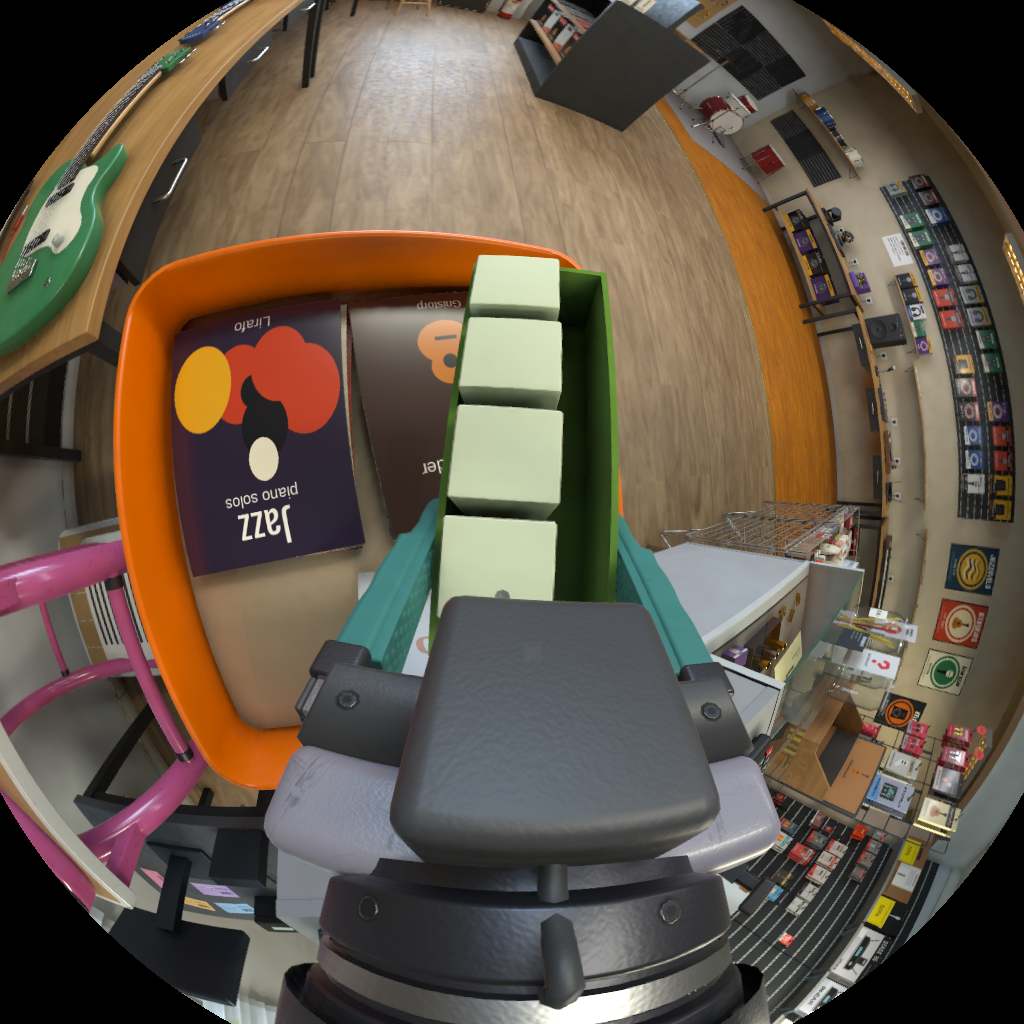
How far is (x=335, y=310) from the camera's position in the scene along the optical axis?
0.34m

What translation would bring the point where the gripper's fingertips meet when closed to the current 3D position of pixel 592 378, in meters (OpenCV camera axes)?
(0.036, -0.074, 0.005)

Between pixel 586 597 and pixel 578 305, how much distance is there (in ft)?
0.52

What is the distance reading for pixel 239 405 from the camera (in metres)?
0.30

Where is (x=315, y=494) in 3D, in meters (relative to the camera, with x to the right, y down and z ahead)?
(-0.218, -0.019, 0.349)

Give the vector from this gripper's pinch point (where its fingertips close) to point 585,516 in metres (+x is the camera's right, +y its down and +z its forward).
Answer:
(0.031, -0.001, 0.009)

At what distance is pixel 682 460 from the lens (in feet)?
5.36

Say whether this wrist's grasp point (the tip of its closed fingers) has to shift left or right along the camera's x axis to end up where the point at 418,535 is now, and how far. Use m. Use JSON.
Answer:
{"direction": "left", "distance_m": 0.041}

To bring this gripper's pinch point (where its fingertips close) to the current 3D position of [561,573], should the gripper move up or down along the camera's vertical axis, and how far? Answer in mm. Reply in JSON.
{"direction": "down", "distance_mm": 27}

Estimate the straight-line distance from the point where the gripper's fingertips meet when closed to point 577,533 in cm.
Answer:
2.9

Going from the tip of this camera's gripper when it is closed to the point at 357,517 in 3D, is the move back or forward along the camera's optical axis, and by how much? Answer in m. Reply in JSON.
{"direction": "forward", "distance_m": 0.202}

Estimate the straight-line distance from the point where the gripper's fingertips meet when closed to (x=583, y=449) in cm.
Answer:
5.1

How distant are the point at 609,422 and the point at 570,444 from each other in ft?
0.15

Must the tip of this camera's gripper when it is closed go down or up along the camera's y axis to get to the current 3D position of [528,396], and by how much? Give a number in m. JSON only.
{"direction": "up", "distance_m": 0.049}

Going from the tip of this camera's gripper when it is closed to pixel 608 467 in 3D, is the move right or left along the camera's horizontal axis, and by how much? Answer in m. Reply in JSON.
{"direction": "right", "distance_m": 0.033}

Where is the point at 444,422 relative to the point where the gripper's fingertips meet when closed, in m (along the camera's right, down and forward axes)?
(-0.087, -0.110, 0.236)

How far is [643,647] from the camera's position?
41 mm

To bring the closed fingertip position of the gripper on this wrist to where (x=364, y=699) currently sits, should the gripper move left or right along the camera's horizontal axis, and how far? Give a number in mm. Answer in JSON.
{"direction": "left", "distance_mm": 32}

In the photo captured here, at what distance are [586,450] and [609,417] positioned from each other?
1.77 inches

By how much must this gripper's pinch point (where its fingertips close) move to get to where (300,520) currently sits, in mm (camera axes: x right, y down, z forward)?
(-241, 6, 174)
